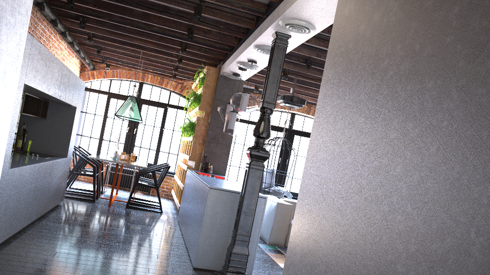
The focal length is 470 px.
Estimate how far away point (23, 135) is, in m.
6.286
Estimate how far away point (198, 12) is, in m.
4.965
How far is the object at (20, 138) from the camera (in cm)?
620.8
